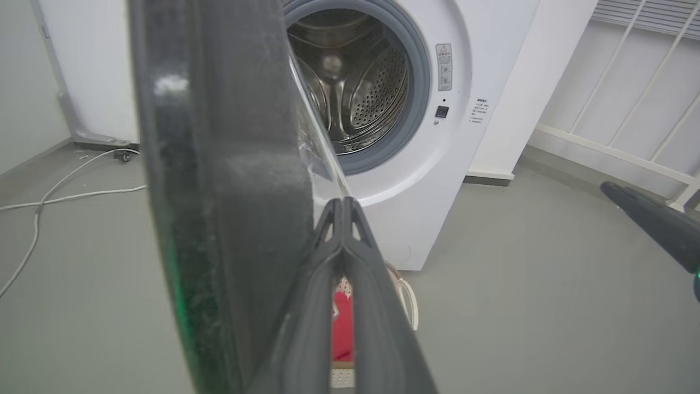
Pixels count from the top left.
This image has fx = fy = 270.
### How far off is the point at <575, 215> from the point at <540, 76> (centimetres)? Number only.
65.8

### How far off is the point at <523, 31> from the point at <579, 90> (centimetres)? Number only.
153.4

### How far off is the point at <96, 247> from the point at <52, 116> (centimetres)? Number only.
61.6

